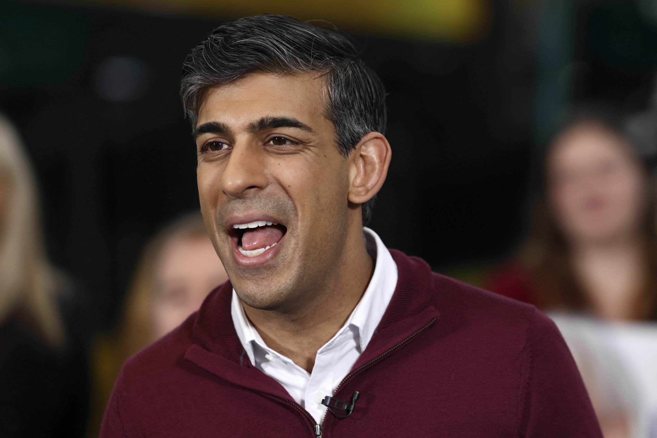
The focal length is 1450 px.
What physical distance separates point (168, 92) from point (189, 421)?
5.73 m

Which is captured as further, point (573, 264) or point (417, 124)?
point (417, 124)

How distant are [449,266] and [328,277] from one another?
8.07 meters

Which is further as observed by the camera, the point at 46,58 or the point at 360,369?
the point at 46,58

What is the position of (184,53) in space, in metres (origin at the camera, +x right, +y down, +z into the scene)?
(-0.86, -0.99, 8.73)

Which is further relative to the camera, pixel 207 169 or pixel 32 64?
pixel 32 64

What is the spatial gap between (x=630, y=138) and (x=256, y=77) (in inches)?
208

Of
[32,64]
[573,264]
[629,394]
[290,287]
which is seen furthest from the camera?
[32,64]

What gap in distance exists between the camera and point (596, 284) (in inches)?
260

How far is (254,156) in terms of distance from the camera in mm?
2762

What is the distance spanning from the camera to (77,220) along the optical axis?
812 cm

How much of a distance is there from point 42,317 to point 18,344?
203mm

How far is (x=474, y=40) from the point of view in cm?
1108

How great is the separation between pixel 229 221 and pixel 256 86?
26cm

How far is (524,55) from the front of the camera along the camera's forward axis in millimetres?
11070

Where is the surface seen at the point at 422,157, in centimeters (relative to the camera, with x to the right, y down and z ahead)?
(67, -44, 1039)

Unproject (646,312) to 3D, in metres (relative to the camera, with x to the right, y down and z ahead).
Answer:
(1.43, 0.42, 6.53)

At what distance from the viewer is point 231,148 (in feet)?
9.45

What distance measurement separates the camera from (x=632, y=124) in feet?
30.1

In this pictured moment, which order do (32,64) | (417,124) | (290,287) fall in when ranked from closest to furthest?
(290,287) < (32,64) < (417,124)

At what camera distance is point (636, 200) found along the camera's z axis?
6754 mm

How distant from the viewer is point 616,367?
5.02 meters

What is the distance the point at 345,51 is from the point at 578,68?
25.0 ft
